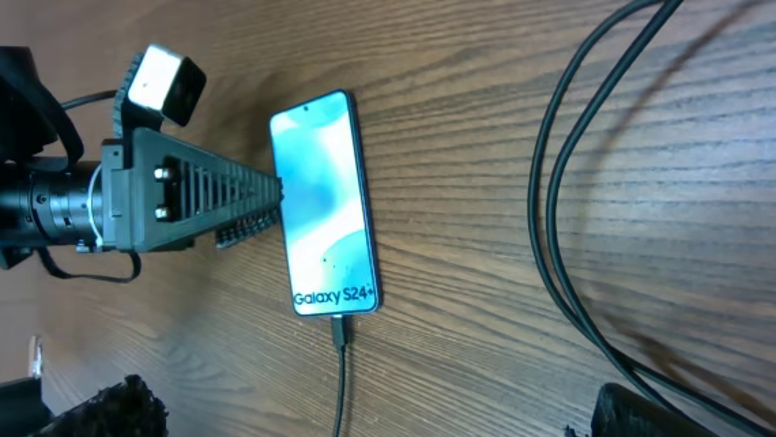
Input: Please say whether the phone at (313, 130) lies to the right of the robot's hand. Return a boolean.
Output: false
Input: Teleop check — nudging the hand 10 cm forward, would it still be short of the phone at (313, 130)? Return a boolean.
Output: true
